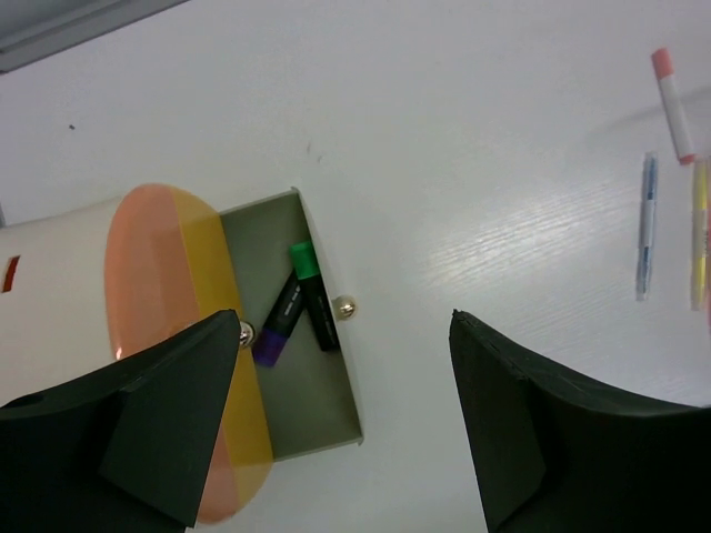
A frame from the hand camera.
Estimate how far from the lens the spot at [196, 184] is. approximately 473 mm
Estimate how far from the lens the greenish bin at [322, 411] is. approximately 387 mm
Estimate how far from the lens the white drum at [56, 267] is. approximately 222 mm
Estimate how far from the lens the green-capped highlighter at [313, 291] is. approximately 400 mm
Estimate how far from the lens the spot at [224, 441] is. approximately 275 mm
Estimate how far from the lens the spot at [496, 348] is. approximately 106 mm
